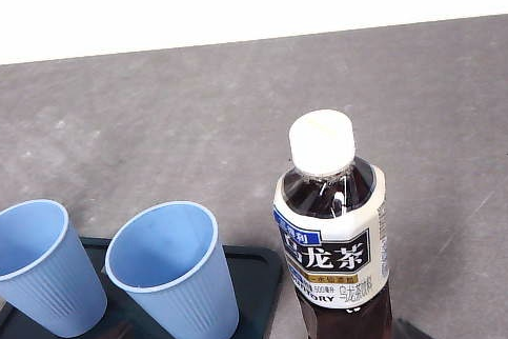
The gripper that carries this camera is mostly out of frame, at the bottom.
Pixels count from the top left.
Along the gripper's pointing direction, would the dark tea bottle lie beyond a 20 cm advance? -> no
Is the dark tea bottle leftwards compared to the claw? -> no
